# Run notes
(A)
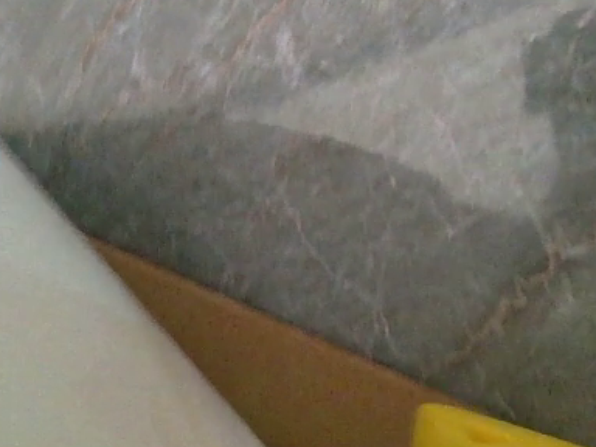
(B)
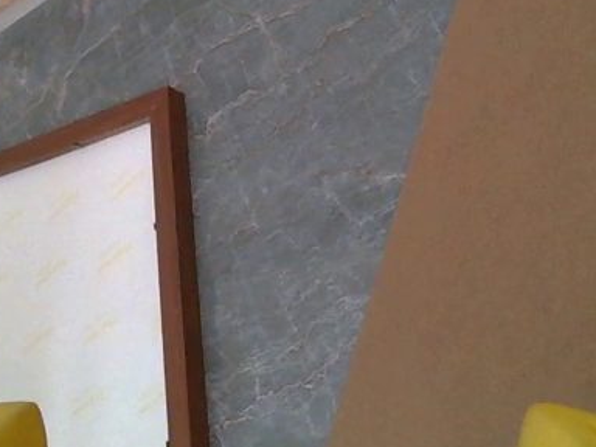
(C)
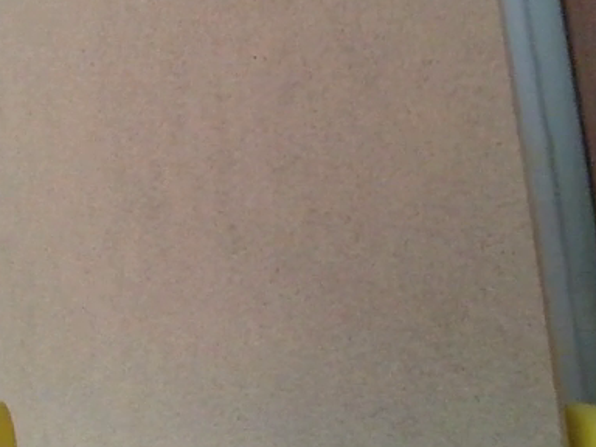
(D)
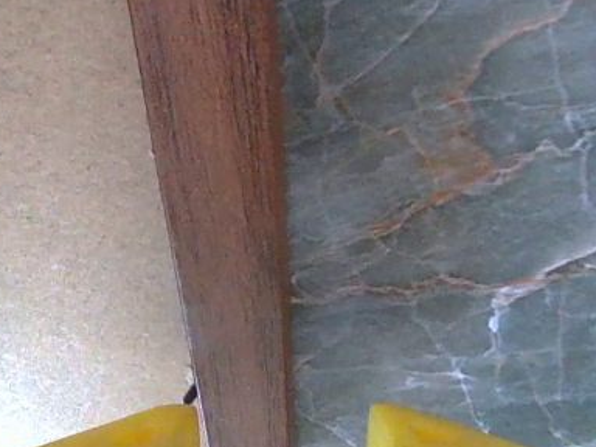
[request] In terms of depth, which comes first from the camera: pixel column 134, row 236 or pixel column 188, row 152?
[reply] Pixel column 188, row 152, it seems.
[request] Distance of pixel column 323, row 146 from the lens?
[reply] Approximately 9.1 cm.
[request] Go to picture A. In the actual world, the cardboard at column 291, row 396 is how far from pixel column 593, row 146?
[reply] Roughly 6.7 cm in a straight line.
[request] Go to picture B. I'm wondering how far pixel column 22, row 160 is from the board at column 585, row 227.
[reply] About 35.4 cm apart.
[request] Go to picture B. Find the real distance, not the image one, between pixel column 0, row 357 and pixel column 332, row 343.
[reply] Somewhere around 25.2 cm.
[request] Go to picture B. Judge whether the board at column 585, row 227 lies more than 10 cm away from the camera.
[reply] Yes
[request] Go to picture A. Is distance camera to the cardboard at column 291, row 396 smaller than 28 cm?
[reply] Yes
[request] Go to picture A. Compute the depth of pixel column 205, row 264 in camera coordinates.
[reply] Estimated at 11.9 cm.
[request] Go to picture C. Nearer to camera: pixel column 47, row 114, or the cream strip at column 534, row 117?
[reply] That's the cream strip at column 534, row 117.
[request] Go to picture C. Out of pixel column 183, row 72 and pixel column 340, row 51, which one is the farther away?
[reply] The farther one is pixel column 183, row 72.
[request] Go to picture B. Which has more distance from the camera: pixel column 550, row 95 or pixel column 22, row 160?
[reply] My answer is pixel column 22, row 160.
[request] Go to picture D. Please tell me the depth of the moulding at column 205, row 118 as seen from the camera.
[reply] Roughly 7.6 cm.
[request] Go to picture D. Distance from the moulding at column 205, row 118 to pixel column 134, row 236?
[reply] Estimated: 3.2 cm.
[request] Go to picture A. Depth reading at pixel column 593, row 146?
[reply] Roughly 8.5 cm.
